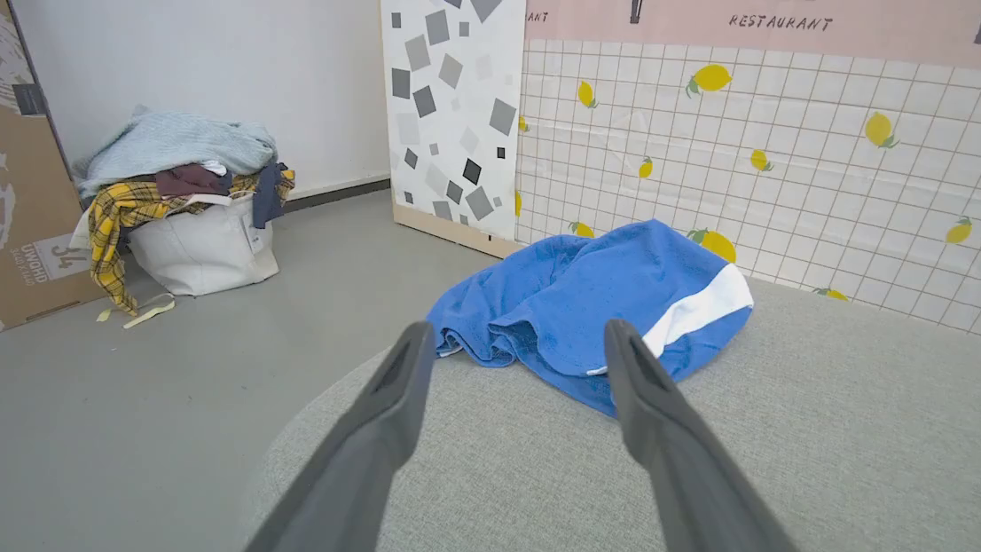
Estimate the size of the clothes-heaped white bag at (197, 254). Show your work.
Physical size ≈ 34.4 cm
Opposite edges: (147, 271), (271, 230)
Size in the image = √((271 − 147)² + (271 − 230)²) = 131 px
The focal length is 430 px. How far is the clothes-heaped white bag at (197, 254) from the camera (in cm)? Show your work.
Depth = focal length × physical size / size in the image = 430 × 34.4 / 131 = 112.9 cm
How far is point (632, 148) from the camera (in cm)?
100.6
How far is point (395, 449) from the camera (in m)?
0.082
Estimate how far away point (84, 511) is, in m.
0.635
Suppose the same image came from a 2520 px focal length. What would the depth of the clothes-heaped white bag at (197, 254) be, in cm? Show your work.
Depth = focal length × physical size / size in the image = 2520 × 34.4 / 131 = 661.7 cm
